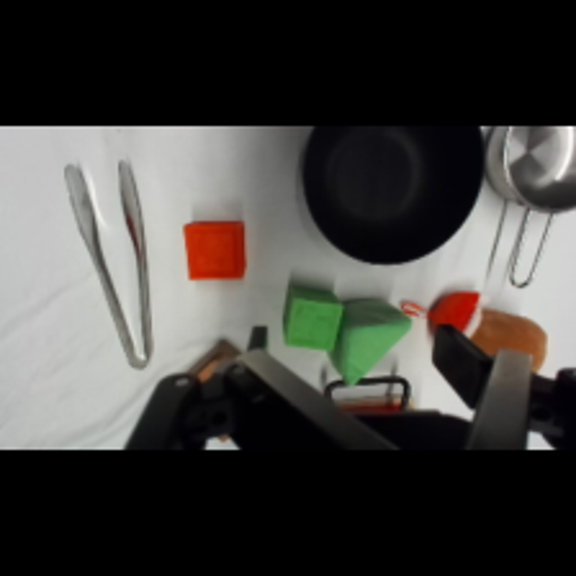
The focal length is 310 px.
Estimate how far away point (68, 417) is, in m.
0.41
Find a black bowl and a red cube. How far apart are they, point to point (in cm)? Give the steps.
Black bowl: at (392, 191), depth ≈ 36.0 cm
Red cube: at (214, 250), depth ≈ 31.6 cm
Gap in the image plane ≈ 20.9 cm
Depth gap = 36.0 - 31.6 = 4.4 cm
Straight-line distance = √(gap in the image plane² + depth gap²) = √(20.9² + 4.4²) = 21.4 cm
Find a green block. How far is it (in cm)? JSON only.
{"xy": [345, 327], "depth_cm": 33.8}
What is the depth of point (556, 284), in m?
0.41
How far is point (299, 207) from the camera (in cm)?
35.8
